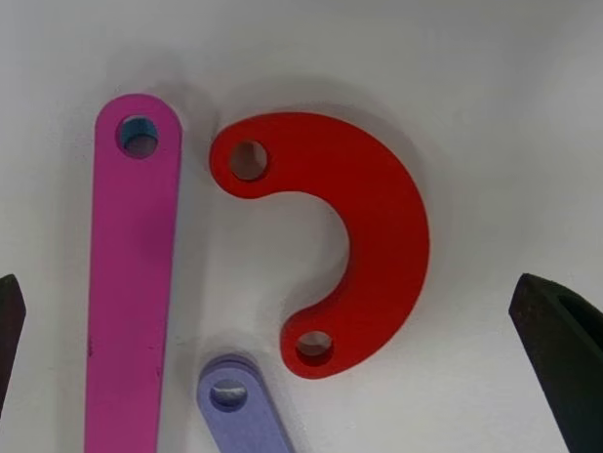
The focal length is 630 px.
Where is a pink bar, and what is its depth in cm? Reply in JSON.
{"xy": [134, 182], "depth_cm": 14.6}
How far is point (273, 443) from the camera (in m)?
0.177
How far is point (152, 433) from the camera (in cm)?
17.1
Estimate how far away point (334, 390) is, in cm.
17.5
